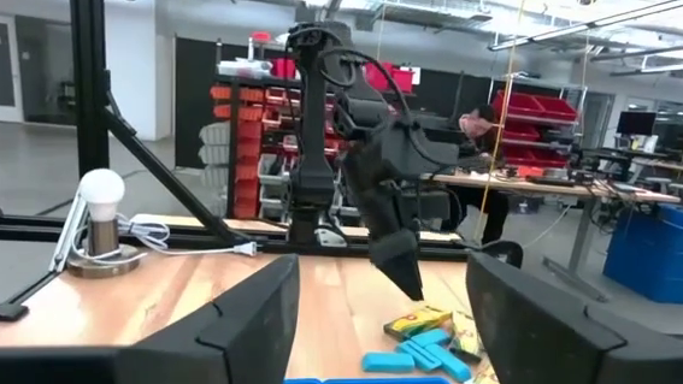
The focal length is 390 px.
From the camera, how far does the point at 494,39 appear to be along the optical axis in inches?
209.14

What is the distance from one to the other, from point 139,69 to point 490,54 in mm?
4617

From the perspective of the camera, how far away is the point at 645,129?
4.829 metres

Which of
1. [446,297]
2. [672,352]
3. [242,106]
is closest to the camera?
[672,352]

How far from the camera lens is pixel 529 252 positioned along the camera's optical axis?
3482mm

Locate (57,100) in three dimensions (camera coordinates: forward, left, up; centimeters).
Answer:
(481.3, 351.9, 113.1)

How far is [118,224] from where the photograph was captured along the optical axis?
62.5cm

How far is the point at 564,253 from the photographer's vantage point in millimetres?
3501

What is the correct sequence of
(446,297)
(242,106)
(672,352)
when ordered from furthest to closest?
(242,106), (446,297), (672,352)

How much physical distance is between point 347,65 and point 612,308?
2.889 metres

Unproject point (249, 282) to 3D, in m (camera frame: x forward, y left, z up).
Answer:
(0.084, 0.020, -0.020)

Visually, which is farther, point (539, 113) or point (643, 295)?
point (539, 113)

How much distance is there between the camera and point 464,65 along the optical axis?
210.22 inches

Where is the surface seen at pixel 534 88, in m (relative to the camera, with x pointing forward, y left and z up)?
(5.310, -2.640, 1.416)

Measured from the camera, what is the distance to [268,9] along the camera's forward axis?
16.540ft

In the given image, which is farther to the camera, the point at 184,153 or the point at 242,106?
the point at 184,153

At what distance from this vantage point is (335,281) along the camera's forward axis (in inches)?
25.66

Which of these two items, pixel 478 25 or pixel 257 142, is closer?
pixel 257 142

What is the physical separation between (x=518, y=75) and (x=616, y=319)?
5.928 meters

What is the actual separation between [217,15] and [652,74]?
224.14 inches

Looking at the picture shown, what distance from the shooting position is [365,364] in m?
0.431

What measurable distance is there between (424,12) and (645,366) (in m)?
5.699

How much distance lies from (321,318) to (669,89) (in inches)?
253.56
